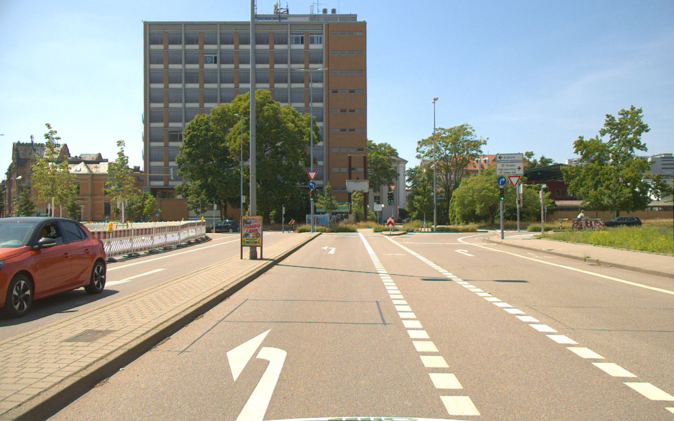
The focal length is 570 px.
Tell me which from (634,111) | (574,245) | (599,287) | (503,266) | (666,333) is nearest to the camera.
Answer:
(666,333)

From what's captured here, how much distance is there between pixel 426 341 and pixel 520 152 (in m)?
31.2

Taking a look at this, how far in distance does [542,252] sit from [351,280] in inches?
585

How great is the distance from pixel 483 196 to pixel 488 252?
49.1m

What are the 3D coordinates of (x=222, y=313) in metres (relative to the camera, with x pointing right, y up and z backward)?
(-1.88, -1.59, -8.89)

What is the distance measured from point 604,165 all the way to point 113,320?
75.7 m

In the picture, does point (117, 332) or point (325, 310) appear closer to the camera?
point (117, 332)

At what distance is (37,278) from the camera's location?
28.8 ft

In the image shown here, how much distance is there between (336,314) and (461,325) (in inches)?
77.4

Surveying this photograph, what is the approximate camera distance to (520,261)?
66.7 feet

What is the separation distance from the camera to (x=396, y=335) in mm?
7226

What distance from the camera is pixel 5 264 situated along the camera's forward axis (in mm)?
8353

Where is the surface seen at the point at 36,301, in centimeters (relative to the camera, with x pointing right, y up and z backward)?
(-464, -137, -860)

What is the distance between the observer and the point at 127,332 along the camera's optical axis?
263 inches

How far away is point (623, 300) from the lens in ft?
35.4

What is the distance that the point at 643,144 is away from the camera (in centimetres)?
7323

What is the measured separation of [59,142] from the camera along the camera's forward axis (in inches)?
1122

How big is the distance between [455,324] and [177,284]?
5738 mm

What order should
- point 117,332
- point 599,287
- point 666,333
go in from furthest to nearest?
1. point 599,287
2. point 666,333
3. point 117,332

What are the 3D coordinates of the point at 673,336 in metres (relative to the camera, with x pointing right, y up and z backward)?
(4.40, -1.65, -7.55)

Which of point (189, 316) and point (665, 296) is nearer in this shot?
point (189, 316)

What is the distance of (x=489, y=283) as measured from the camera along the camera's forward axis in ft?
43.3

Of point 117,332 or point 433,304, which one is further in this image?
point 433,304
